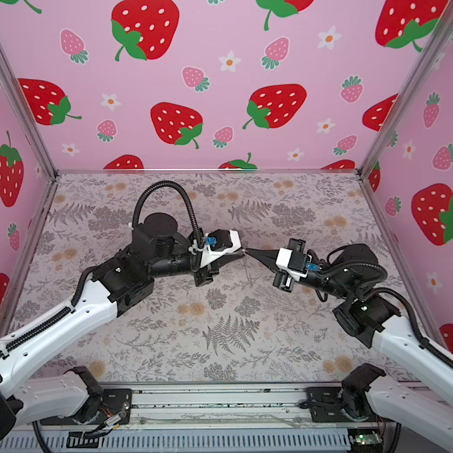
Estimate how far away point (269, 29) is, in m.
0.889
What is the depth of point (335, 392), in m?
0.770
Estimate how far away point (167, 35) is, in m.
0.902
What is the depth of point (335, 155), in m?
1.234
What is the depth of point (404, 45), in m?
0.923
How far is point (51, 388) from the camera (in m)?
0.560
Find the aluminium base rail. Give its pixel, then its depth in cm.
(250, 418), 74.6 cm
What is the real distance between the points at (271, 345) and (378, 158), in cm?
79.5
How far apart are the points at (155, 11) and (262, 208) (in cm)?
68.3
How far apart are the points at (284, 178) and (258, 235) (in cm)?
29.4
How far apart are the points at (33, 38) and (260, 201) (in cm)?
84.8
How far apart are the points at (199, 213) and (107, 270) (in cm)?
60.7
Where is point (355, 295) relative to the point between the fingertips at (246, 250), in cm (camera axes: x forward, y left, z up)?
-9.4, -17.1, -6.4
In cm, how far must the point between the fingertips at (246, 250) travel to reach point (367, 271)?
21.6
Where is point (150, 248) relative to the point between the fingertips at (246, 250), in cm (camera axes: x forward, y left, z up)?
-13.0, 17.5, 2.1
